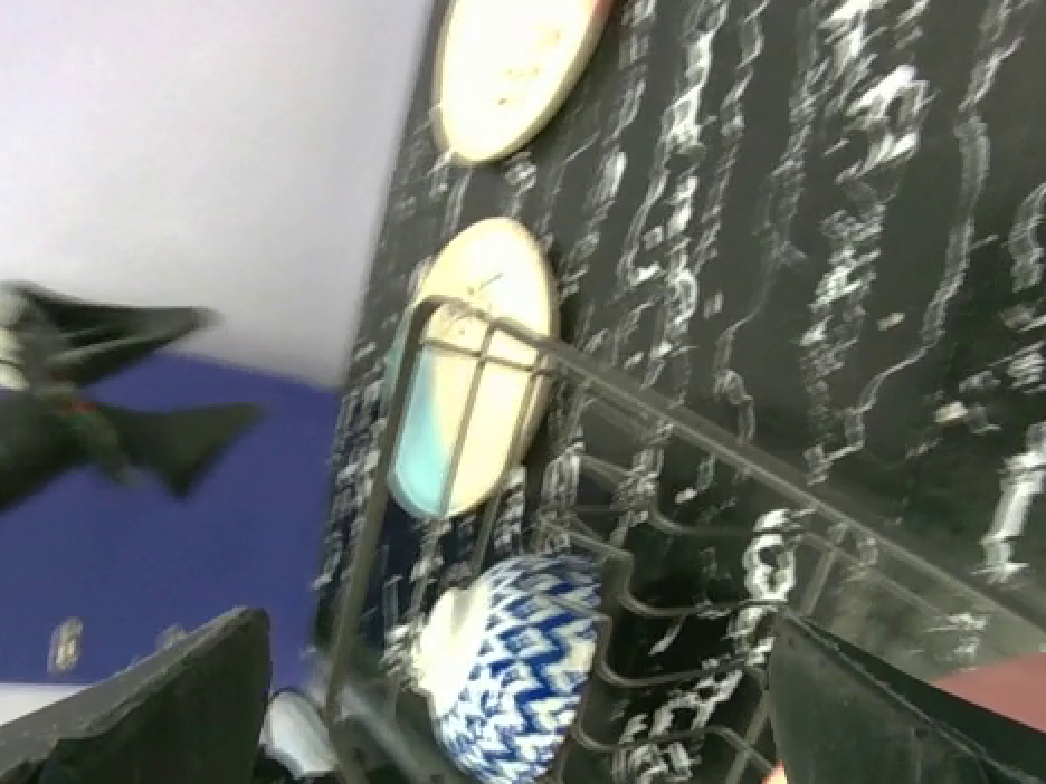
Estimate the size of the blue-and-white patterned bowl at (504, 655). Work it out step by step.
Actual span ≈ 10.0 cm
Opposite edges: (474, 775), (529, 556)
Apparent span = √((529 − 474)² + (775 − 556)²) = 226 px
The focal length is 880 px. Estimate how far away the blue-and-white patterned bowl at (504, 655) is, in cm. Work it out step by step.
Distance = focal length × actual span / apparent span = 880 × 10.0 / 226 = 38.9 cm
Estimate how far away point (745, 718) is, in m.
0.38
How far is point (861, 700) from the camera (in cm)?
10.7
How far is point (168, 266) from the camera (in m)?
0.73
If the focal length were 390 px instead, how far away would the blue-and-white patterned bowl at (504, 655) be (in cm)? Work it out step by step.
Distance = focal length × actual span / apparent span = 390 × 10.0 / 226 = 17.3 cm
